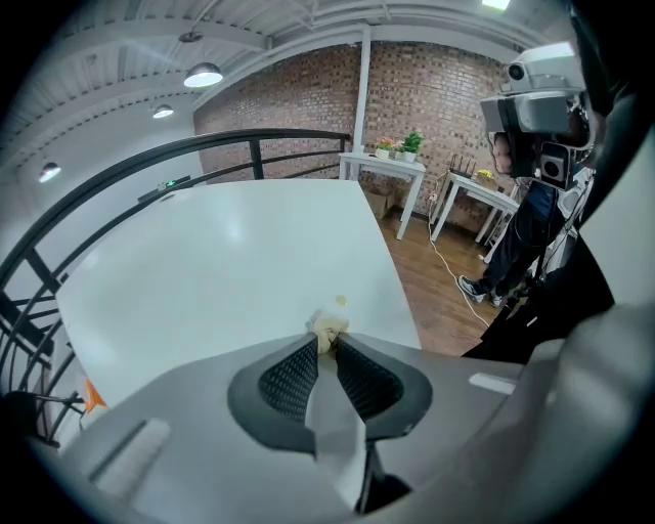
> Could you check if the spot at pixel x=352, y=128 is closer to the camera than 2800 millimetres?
Yes
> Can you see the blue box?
No
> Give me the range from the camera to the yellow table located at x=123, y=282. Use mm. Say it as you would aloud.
Yellow table not found
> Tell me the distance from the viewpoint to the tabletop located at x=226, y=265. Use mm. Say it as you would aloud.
One hundred eighty millimetres
